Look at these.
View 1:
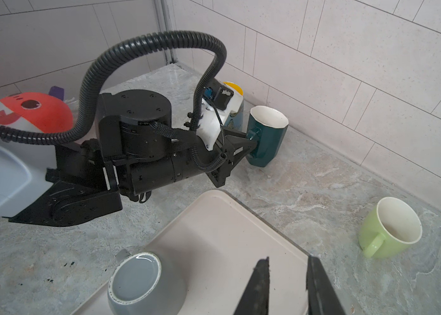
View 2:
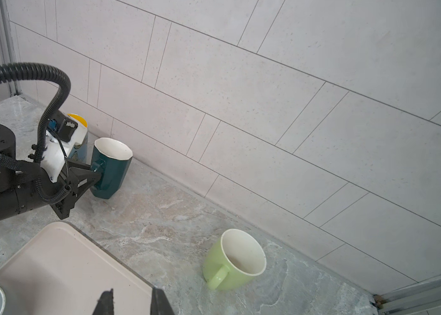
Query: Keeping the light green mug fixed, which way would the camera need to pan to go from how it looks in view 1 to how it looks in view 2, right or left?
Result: Right
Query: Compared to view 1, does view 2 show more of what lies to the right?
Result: Yes
